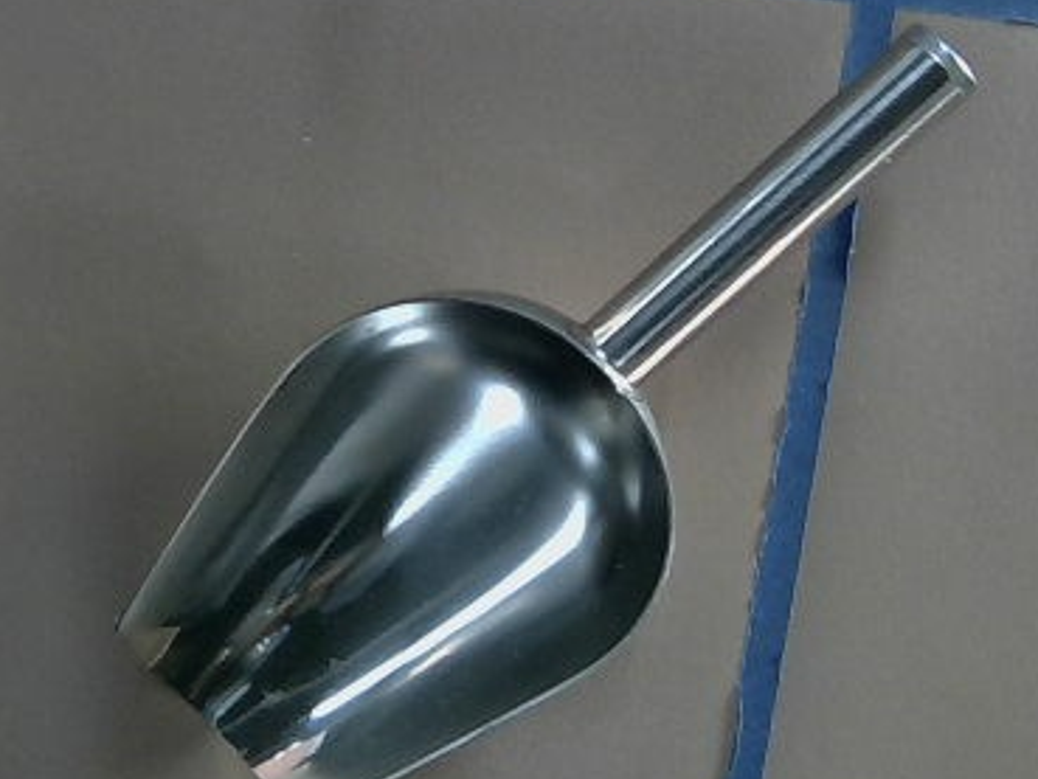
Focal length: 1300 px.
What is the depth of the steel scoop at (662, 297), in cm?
30.4
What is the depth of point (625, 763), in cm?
33.8
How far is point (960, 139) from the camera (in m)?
0.318
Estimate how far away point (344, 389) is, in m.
0.298
